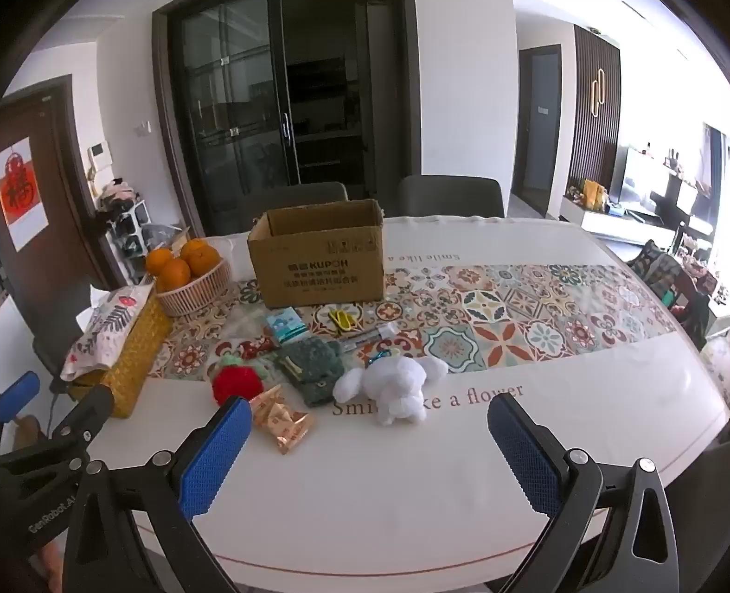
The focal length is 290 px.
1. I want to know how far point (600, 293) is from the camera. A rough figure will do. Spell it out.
Fifty-two centimetres
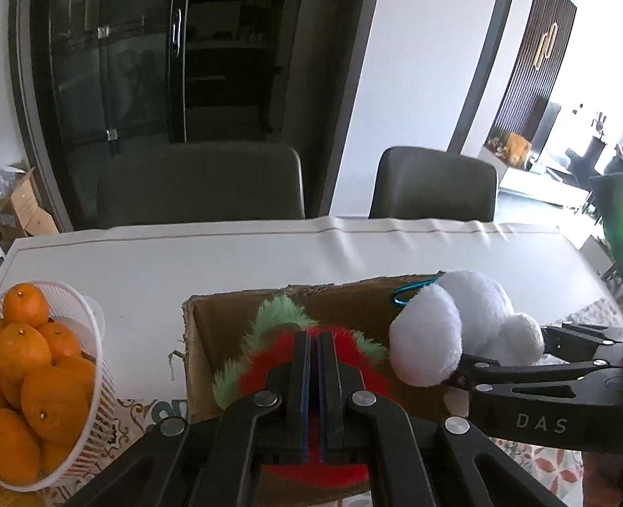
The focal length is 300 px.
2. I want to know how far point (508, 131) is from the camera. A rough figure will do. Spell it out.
Two hundred twenty-seven centimetres
